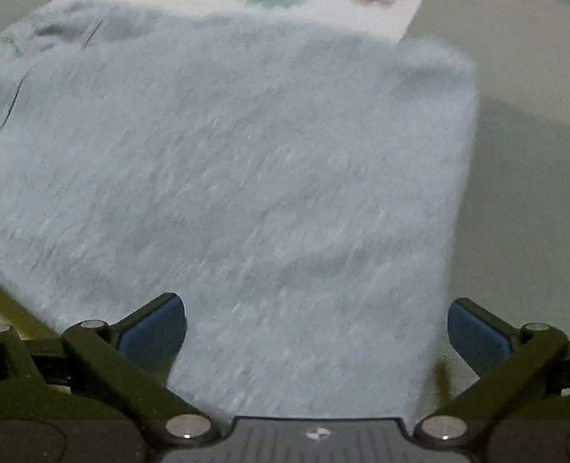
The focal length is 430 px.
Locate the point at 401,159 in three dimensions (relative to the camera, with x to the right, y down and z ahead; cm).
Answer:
(5.7, -3.5, 20.6)

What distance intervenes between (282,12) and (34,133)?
250mm

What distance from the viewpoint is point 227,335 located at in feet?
0.484

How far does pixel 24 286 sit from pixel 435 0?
45.4 cm

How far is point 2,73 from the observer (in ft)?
0.715

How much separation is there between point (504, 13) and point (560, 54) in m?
0.088

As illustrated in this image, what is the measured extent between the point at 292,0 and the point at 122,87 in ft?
0.766

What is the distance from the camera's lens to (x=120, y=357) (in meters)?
0.078

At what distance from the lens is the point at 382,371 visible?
14.4cm

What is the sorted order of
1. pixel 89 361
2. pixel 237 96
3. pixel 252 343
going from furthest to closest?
pixel 237 96, pixel 252 343, pixel 89 361

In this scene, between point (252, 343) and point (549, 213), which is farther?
point (549, 213)

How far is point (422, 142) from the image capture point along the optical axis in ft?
0.709

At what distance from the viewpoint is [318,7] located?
36.1 centimetres

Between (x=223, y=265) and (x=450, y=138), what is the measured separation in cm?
14.2

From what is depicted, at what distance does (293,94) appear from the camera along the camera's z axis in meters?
0.223

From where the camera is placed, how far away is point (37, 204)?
6.77 inches

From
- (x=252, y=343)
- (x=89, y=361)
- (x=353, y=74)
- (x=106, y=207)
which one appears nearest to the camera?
(x=89, y=361)

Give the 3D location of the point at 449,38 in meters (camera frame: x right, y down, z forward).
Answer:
(0.147, -0.174, 0.342)

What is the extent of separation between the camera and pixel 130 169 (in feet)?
0.601

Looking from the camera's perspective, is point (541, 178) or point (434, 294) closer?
point (434, 294)

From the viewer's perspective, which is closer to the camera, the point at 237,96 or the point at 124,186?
the point at 124,186

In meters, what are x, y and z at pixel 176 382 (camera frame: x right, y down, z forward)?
(-0.037, 0.050, 0.135)

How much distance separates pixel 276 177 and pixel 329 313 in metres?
0.067
